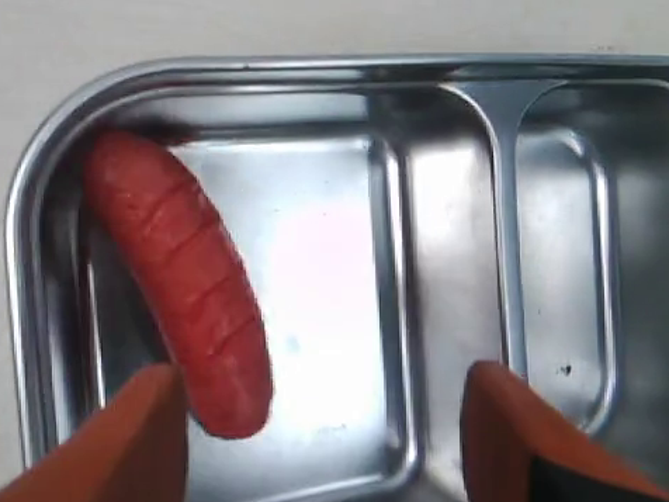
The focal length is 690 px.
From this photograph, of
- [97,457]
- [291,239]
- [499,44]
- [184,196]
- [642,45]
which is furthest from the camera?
[642,45]

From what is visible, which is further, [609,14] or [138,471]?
[609,14]

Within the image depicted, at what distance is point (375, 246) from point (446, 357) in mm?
44

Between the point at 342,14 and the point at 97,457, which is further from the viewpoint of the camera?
the point at 342,14

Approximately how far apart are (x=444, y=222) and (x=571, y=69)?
0.189 feet

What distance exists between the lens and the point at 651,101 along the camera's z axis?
22.7 centimetres

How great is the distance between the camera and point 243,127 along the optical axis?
0.210 m

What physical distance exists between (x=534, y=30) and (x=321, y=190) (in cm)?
10.3

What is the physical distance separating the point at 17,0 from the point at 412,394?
0.176 m

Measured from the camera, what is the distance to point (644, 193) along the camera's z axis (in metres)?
0.256

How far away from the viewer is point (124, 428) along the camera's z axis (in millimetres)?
92

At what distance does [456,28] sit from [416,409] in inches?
5.33

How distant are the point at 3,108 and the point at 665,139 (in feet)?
0.688

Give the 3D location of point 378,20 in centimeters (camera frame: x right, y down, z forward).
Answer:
(1.5, -7.8, 23.3)

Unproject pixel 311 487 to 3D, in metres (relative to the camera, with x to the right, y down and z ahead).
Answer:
(-0.008, 0.079, 0.235)

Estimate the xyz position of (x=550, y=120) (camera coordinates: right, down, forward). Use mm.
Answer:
(79, -48, 255)

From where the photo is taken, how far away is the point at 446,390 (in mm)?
235

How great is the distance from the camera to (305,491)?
0.769 ft

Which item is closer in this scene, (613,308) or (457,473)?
(457,473)

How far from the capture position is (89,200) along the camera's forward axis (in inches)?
7.51

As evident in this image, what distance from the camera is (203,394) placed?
0.179m

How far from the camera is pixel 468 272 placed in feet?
0.693

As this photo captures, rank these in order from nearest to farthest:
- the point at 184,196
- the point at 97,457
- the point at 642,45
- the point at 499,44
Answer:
the point at 97,457
the point at 184,196
the point at 499,44
the point at 642,45
